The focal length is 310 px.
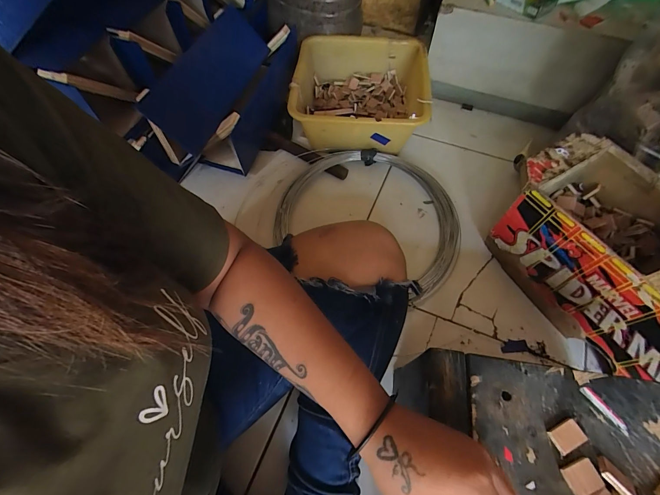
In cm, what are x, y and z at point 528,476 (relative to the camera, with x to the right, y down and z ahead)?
(15.9, 18.4, 24.6)

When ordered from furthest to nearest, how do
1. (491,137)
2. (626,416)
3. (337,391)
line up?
(491,137), (626,416), (337,391)

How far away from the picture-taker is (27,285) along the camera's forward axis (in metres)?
0.125

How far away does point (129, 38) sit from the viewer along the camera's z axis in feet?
1.620

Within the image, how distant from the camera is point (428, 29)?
0.883m

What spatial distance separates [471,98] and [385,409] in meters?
0.741

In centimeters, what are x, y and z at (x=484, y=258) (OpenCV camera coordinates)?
(28.4, 2.1, 56.4)

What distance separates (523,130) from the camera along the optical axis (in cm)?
68.7

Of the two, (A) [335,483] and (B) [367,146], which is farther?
(B) [367,146]

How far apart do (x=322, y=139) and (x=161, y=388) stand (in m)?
0.591

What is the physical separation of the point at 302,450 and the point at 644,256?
533 mm

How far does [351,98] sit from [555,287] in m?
0.562

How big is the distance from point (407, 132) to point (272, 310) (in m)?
0.473

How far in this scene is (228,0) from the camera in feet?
2.234

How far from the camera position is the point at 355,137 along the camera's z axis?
24.51 inches

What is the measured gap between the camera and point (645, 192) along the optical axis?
44.3 cm

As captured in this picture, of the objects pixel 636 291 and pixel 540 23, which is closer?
pixel 636 291

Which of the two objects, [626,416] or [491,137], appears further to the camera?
[491,137]

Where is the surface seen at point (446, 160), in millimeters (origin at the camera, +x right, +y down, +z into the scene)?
(259, -195, 684)

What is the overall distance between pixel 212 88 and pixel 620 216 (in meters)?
0.773

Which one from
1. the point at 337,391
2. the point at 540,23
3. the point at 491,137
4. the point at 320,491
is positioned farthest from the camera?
the point at 491,137

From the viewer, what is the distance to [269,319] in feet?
0.877

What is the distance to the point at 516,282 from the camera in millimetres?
537
